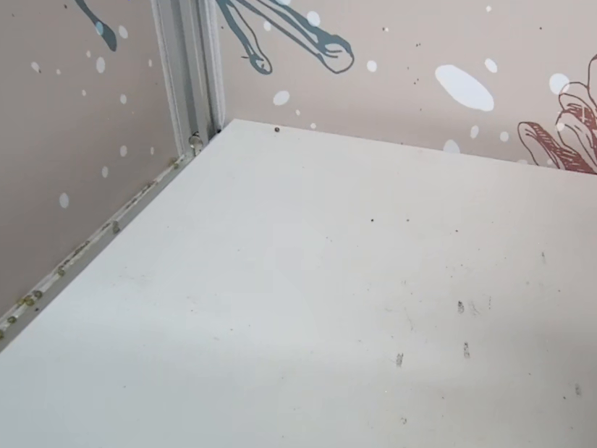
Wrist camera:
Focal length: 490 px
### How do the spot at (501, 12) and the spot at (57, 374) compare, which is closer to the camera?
the spot at (57, 374)

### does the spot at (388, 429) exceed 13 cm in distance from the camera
yes

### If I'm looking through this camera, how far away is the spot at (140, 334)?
28.7 cm

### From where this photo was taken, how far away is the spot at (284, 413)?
23.7 cm

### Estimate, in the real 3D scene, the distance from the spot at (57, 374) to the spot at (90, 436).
4.5 cm

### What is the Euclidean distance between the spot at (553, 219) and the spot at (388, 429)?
24.5 cm

